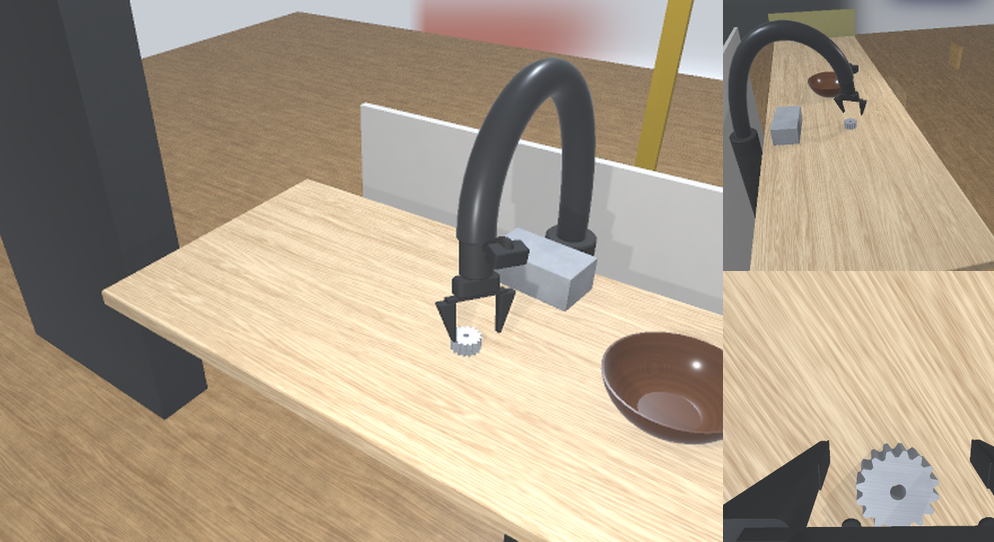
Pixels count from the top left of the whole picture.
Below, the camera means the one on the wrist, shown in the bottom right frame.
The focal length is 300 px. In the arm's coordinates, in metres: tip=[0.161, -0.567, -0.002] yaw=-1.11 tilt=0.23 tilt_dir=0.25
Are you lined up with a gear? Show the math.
Gear: at (899, 498)
Going straight down, the gripper lands at: (892, 436)
Gap right in the picture ≈ 0.002 m
Gap up in the picture ≈ -0.030 m
Picture right, in the arm's axes = (cos(yaw), sin(yaw)) = (cos(-1.11), sin(-1.11)) = (0.445, -0.896)
Picture up, in the arm's axes = (-sin(yaw), cos(yaw)) = (0.896, 0.445)
Move = gap right · picture right + gap up · picture up = 0.002 · (0.445, -0.896) + (-0.030) · (0.896, 0.445) = (-0.026, -0.015) m
New position = tip + move = (0.161, -0.567) + (-0.026, -0.015) = (0.135, -0.582) m
Length of the move = √((-0.026)² + (-0.015)²) = 0.030 m
Lined up (within 0.02 m)? 0.030 ≥ 0.02, so no
